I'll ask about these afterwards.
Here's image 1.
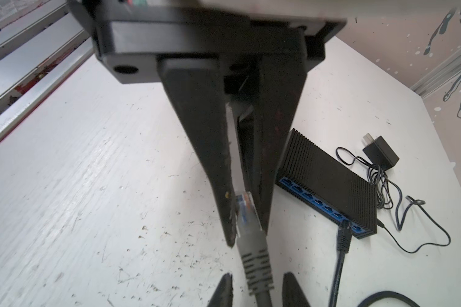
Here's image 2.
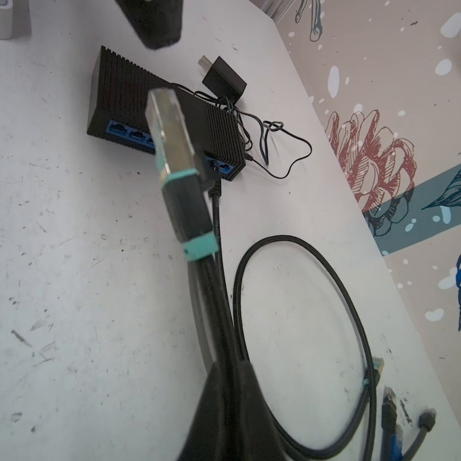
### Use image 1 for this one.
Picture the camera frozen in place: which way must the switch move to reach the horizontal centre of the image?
left

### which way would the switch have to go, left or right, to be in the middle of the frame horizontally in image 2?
right

